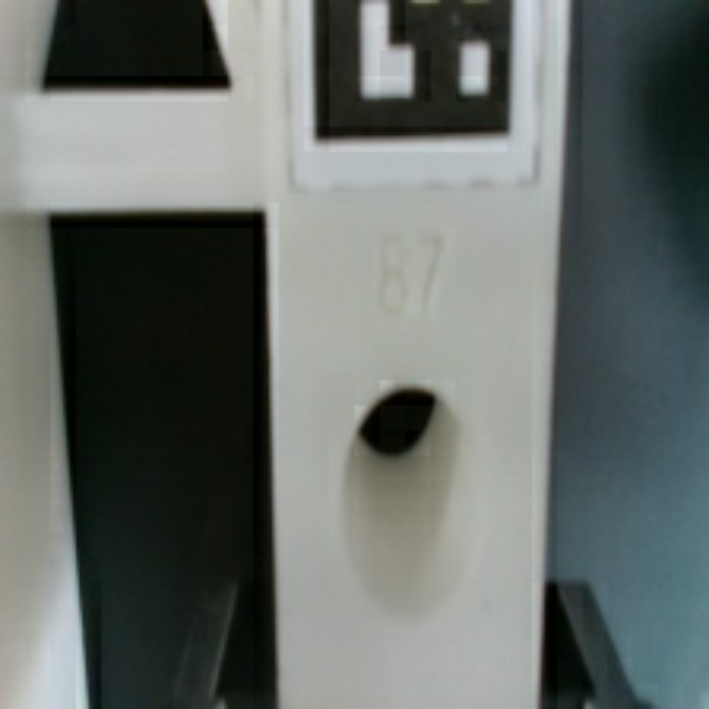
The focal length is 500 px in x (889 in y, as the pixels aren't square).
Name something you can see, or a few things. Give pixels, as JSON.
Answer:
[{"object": "black-and-white tag", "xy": [413, 64]}, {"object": "white bar", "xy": [406, 318]}]

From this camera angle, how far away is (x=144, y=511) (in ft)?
0.294

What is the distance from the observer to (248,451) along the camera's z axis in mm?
88

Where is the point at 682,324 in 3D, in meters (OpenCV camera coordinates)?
(0.054, -0.002, 0.084)

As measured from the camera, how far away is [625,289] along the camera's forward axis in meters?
0.084

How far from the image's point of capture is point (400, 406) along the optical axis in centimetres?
7.5

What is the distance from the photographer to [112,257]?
84 millimetres

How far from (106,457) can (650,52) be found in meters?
0.098

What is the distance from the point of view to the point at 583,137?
0.264ft

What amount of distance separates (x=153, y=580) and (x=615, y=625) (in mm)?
84

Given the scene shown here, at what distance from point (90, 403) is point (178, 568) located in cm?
2.2

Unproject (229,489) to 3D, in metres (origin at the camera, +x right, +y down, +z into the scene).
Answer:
(-0.023, 0.014, 0.089)

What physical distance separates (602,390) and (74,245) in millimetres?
89

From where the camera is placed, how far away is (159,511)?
9.0cm

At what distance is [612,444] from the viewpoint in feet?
0.286
